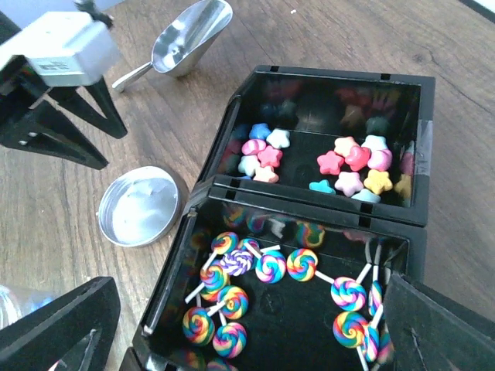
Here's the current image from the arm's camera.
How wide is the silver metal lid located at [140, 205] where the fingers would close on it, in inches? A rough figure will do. 4 inches or so.
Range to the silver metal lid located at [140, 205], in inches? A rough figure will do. I'd estimate 12 inches.
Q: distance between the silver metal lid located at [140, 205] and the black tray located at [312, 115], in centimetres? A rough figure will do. Straight line: 20 centimetres.
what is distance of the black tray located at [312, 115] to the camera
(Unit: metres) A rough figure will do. I'd estimate 0.29 metres.
